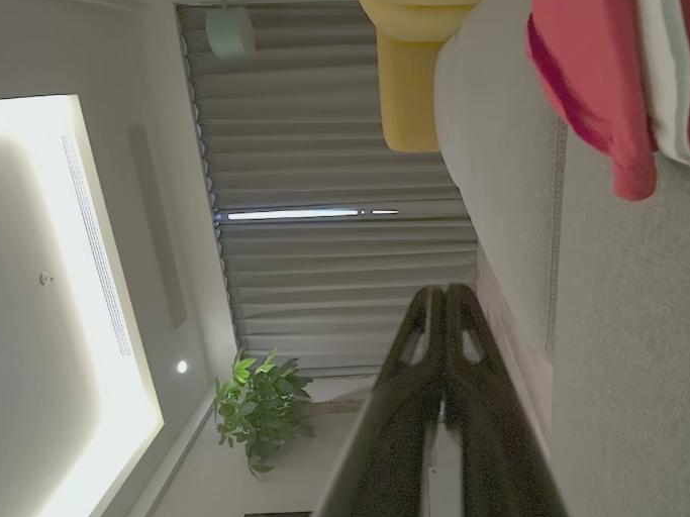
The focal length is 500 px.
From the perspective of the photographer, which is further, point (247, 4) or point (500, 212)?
point (247, 4)

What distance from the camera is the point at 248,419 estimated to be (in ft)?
11.422

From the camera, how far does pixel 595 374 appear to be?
0.284 metres

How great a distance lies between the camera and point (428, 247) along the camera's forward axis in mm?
3891

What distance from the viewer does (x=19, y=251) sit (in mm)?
2806

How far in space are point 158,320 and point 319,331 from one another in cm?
120.5

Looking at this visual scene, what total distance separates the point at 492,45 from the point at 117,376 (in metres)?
3.391

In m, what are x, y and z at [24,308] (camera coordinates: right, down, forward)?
(-1.609, 0.256, 2.841)

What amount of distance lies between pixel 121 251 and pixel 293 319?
4.566 feet

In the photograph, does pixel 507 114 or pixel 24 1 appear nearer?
pixel 507 114

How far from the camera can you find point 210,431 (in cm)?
401.7

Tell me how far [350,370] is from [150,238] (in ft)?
6.132

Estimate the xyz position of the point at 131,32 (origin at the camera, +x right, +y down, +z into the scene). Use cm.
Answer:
(-135.7, -146.4, 350.3)

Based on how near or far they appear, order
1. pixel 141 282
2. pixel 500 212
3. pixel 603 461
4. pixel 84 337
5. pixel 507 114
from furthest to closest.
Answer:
pixel 141 282
pixel 84 337
pixel 500 212
pixel 507 114
pixel 603 461

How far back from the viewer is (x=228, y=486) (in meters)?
3.413

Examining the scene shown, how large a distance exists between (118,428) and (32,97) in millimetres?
2035

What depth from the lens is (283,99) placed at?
11.947 ft

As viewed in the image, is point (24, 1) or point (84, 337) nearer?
point (24, 1)

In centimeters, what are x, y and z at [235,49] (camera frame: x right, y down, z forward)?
(-62.7, -122.9, 309.7)

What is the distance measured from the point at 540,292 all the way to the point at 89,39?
10.794ft

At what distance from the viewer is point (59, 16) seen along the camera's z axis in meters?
2.871

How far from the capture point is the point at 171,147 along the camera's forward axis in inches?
150.35

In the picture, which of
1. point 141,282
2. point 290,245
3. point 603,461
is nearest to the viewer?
point 603,461
